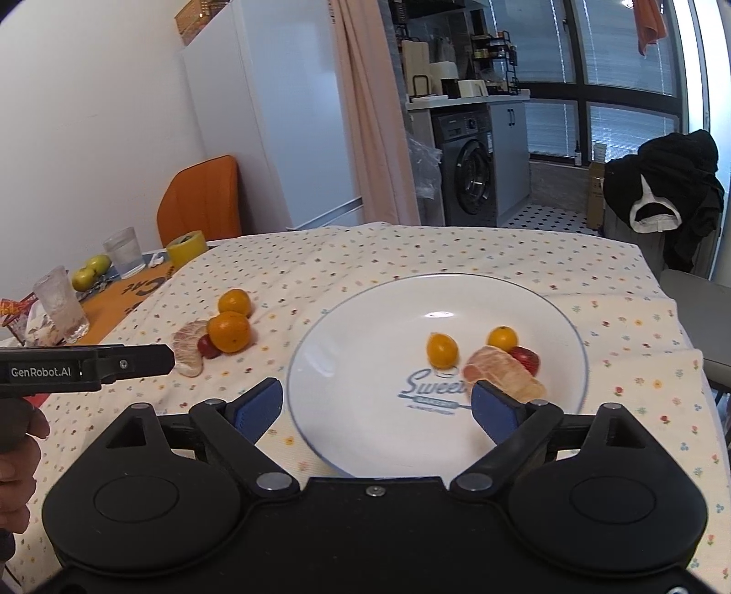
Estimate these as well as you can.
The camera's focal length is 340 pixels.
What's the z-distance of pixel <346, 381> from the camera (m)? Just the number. 0.254
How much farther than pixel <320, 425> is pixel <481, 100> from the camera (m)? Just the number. 1.401
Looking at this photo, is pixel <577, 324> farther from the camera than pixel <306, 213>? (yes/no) no
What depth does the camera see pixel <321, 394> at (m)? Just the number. 0.233
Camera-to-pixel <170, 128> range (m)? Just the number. 1.084
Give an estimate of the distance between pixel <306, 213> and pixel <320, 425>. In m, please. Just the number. 0.989
